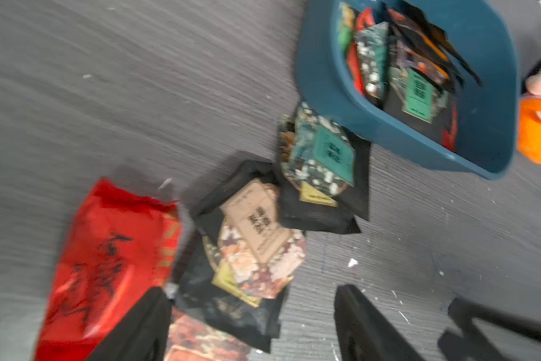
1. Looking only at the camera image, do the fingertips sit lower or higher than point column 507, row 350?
higher
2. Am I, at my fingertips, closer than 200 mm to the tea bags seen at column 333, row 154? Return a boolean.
true
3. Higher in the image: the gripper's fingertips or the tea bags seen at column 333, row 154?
the tea bags seen at column 333, row 154
